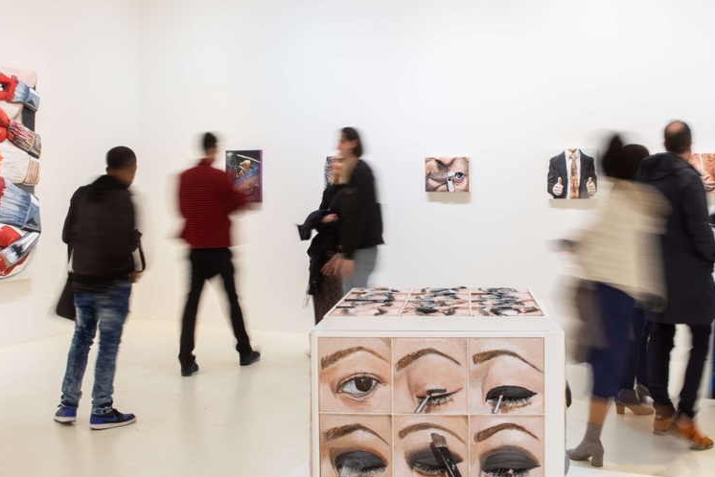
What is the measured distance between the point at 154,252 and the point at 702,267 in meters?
5.41

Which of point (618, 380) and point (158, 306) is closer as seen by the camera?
point (618, 380)

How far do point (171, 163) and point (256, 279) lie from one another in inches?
58.9

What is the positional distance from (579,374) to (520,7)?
2.89 meters

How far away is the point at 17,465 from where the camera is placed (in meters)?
3.73

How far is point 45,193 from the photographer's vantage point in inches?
264

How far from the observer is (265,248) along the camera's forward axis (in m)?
6.99

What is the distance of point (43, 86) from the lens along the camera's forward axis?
6666mm

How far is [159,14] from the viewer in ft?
24.7

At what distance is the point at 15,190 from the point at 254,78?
7.44 feet

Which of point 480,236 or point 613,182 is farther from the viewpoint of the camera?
point 480,236

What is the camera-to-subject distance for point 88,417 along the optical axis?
452cm

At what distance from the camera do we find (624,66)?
5675 millimetres

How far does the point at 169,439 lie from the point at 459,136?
339cm

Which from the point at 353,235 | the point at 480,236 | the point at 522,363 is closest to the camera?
the point at 522,363

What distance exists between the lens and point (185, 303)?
5.40 m

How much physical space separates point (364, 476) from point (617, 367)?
4.39ft

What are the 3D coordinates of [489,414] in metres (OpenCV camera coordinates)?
(0.43, 0.57, 2.47)

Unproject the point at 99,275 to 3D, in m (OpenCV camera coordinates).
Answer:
(-1.36, 0.19, 4.07)

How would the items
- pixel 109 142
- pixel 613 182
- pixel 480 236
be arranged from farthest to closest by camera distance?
pixel 109 142 → pixel 480 236 → pixel 613 182

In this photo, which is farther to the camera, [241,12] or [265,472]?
[241,12]

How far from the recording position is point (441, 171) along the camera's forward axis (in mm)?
6237

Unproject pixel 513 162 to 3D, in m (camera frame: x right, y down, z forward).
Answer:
(1.25, -0.61, 6.03)
